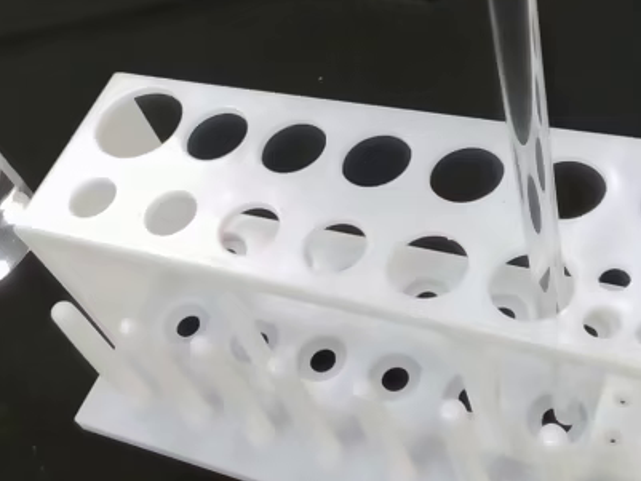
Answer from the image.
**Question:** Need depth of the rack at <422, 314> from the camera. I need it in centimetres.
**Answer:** 25.6

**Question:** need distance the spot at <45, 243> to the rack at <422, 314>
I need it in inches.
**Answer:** 5.3

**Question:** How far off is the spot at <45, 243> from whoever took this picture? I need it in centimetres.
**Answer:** 32.0

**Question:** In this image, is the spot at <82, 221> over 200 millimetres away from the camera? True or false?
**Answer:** True.

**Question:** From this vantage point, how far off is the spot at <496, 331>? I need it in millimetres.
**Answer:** 248

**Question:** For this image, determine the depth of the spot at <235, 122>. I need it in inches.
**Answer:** 12.9

